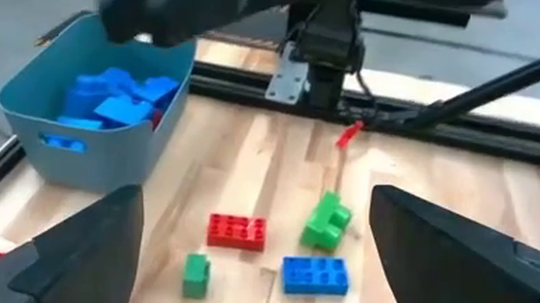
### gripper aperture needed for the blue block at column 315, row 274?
35mm

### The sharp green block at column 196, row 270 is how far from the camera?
443mm

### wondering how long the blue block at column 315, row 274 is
64mm

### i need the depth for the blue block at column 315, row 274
454mm

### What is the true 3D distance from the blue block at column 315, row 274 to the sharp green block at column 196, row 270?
120mm

